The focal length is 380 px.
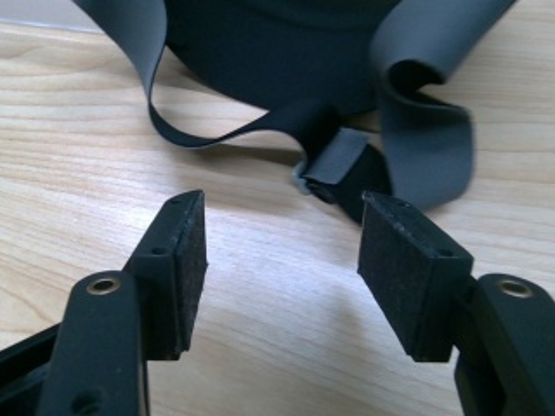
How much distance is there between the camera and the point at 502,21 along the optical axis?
0.211 metres

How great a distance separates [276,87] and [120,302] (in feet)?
0.468

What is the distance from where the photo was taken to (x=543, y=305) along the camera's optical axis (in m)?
0.064

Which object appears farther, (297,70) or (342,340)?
(297,70)

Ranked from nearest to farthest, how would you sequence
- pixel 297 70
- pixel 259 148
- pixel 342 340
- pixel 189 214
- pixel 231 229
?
pixel 189 214
pixel 342 340
pixel 231 229
pixel 259 148
pixel 297 70

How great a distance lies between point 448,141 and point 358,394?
0.292 ft

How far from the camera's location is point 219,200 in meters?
0.149

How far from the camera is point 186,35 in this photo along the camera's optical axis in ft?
0.631

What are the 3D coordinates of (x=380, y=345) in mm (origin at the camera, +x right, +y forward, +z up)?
(32, 121, -44)

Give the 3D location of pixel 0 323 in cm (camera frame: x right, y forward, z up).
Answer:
(-9.5, 12.3, -4.0)

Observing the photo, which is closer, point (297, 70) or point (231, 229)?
point (231, 229)

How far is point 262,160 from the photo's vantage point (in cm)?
16.0

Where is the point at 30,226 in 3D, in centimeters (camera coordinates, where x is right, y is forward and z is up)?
(-9.8, 14.3, -0.7)

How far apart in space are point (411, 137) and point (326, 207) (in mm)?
39

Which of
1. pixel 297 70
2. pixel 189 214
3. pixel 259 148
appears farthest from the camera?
pixel 297 70

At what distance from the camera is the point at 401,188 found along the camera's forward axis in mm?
135

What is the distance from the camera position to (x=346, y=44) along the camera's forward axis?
0.192 meters

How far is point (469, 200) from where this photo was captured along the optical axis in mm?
150

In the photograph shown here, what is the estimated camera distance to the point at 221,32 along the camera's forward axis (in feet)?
0.637

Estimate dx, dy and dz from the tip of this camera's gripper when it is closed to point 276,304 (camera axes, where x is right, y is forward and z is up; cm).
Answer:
(-0.2, 1.5, -2.6)

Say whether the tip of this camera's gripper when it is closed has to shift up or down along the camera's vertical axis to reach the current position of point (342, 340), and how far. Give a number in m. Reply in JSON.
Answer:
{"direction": "down", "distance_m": 0.036}

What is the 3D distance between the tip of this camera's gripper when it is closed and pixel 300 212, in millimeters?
35

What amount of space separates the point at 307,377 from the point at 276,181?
0.243 ft

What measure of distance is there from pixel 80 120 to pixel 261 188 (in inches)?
3.75

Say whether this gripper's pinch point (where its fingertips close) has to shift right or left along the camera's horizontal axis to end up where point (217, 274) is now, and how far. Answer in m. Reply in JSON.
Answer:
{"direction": "left", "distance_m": 0.023}

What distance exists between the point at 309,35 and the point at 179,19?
0.070m
